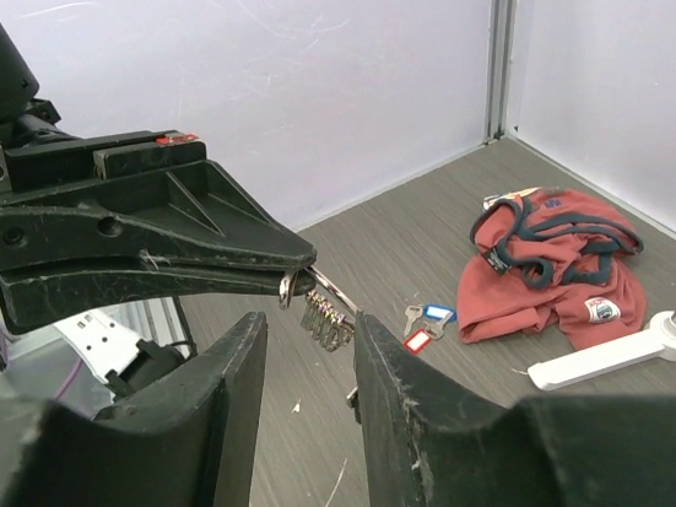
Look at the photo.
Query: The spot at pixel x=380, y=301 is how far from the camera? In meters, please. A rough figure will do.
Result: 0.73 m, roughly.
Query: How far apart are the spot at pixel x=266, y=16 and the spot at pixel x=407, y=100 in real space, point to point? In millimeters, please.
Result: I'd say 306 mm.
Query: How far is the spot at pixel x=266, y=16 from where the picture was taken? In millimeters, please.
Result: The camera is 700 mm from the spot at pixel x=266, y=16.
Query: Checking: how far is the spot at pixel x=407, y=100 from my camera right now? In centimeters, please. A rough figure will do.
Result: Maybe 89 cm.
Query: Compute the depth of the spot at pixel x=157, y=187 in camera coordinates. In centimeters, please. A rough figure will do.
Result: 21 cm.
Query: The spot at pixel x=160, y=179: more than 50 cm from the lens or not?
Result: no
